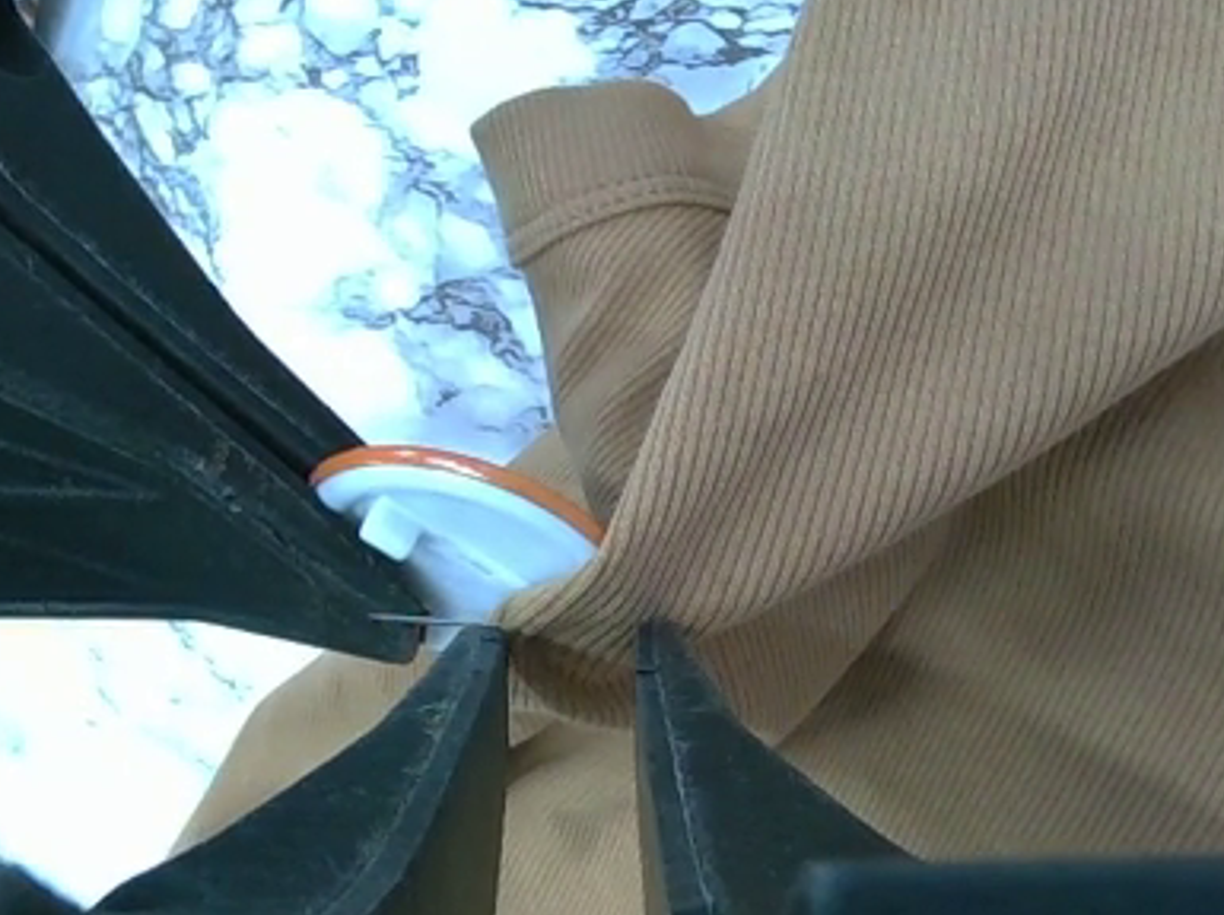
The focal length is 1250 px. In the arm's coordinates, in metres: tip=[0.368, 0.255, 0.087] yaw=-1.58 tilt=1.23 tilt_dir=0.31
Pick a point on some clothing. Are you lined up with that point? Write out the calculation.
Clothing: at (1095, 401)
Going straight down, the gripper lands at: (568, 654)
Error right in the picture ≈ 0.057 m
Error up in the picture ≈ 0.025 m
Picture right, in the arm's axes = (cos(yaw), sin(yaw)) = (cos(-1.58), sin(-1.58)) = (-0.009, -1.000)
Picture up, in the arm's axes = (-sin(yaw), cos(yaw)) = (1.000, -0.009)
Move = error right × picture right + error up × picture up = 0.057 × (-0.009, -1.000) + 0.025 × (1.000, -0.009) = (0.024, -0.057) m
Goal = tip + move = (0.368, 0.255) + (0.024, -0.057) = (0.392, 0.198) m
Distance to move = √(0.024² + (-0.057)²) = 0.062 m
Lined up (within 0.02 m)? 0.062 ≥ 0.02, so no
